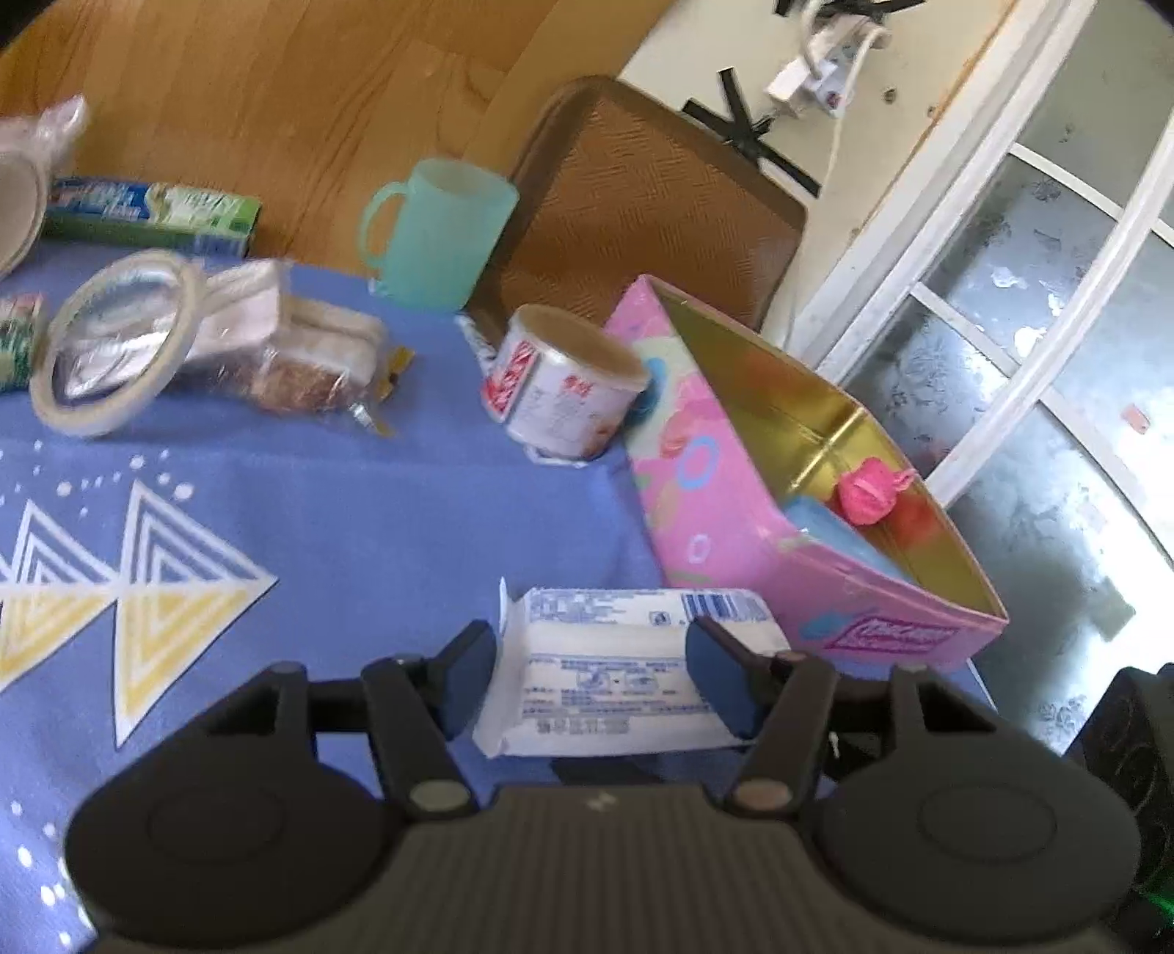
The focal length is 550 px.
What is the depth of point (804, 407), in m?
0.537
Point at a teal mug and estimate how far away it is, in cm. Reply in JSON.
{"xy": [434, 235], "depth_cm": 32.8}
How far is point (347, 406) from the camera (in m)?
0.216
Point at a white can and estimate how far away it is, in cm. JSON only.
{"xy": [565, 388], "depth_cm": 26.8}
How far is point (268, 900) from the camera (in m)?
0.036
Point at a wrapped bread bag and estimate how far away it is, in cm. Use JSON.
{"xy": [293, 352], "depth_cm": 19.4}
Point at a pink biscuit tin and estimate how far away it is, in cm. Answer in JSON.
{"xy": [715, 505], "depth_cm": 24.0}
